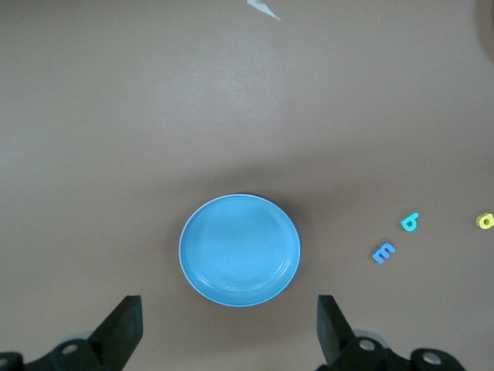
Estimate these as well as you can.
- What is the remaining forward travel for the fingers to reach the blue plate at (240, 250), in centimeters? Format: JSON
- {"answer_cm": 33.7}
